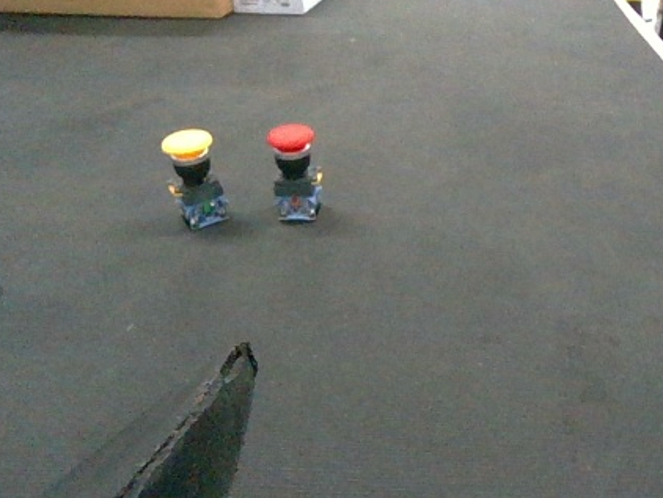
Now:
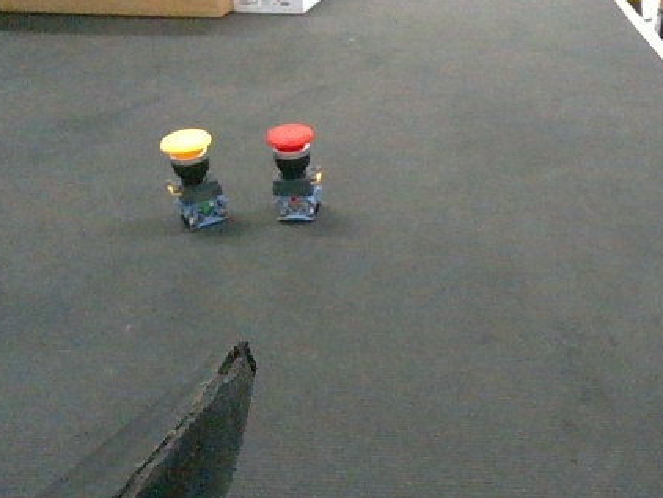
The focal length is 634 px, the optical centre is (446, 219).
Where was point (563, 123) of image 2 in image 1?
[563, 123]
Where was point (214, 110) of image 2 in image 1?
[215, 111]
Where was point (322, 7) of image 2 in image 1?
[323, 7]
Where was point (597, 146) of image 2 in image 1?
[598, 147]
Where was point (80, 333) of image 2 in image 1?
[82, 333]
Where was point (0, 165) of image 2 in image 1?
[2, 166]
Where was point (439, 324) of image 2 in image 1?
[440, 324]
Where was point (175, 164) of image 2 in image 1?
[176, 164]
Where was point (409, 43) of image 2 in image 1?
[409, 43]
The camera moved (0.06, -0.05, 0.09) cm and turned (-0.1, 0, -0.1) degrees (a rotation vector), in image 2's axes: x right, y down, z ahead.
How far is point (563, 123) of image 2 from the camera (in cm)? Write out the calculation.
Same point in image 1: (563, 123)
Lens distortion: small
With the camera's turn undone = (563, 123) rotated by (0.1, 0, 0.1) degrees = (563, 122)
Shift in y = 122 − 123 = -1 px, too small to triangulate
Estimated depth ≈ 75.7 cm
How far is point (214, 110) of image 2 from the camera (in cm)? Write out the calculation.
Same point in image 1: (215, 111)
Lens distortion: small
With the camera's turn undone = (215, 111) rotated by (0.1, 0, 0.1) degrees = (215, 109)
Shift in x = 215 − 214 = 1 px, too small to triangulate
Estimated depth ≈ 77.6 cm
